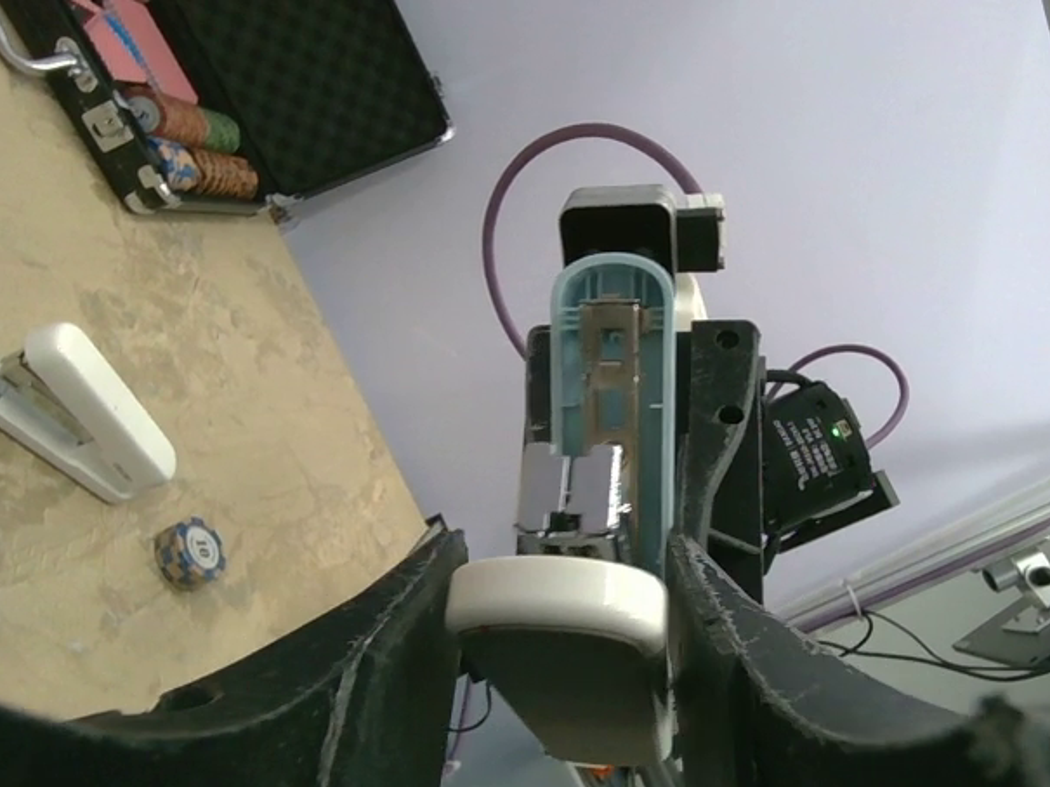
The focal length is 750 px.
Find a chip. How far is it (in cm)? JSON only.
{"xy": [186, 553], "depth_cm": 42.8}
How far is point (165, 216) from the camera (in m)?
0.602
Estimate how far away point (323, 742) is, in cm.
6.4
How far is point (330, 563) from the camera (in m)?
0.618
